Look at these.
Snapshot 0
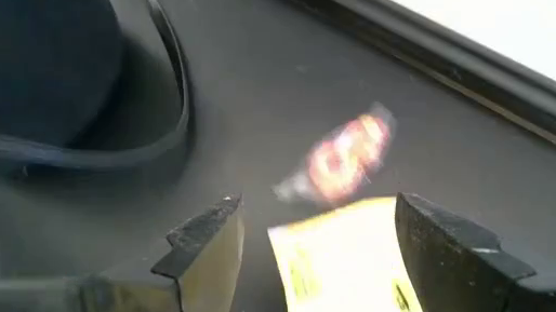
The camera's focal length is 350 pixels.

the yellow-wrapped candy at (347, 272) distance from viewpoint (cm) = 17
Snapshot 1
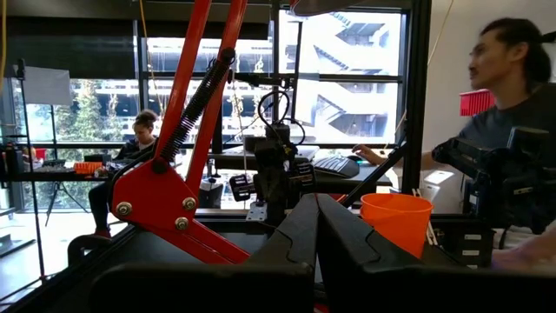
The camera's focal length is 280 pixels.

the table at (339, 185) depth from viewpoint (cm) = 110
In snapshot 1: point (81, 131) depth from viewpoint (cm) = 327
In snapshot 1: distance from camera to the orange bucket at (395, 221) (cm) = 54
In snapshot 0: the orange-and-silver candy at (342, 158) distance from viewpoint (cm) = 20
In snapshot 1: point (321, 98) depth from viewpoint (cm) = 333
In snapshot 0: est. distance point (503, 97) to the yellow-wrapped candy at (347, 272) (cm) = 14
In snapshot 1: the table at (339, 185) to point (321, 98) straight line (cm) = 240
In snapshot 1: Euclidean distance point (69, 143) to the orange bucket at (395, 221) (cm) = 385
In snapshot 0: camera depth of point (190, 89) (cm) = 23
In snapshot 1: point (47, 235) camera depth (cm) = 263
